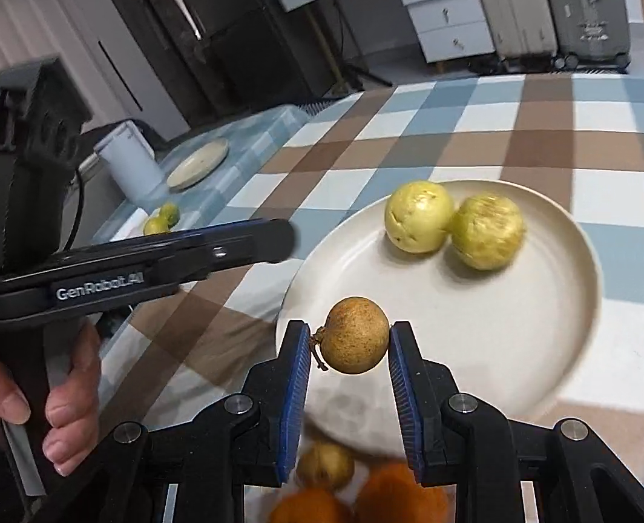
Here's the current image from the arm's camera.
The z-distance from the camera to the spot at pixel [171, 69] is 2.5 m.
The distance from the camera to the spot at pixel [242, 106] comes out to 2.5 m.
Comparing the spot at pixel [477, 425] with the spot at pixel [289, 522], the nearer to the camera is the spot at pixel [477, 425].
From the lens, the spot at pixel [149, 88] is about 2.7 m away.
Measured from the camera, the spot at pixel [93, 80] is 2.7 m away.
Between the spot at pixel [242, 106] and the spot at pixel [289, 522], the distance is 2.7 m.
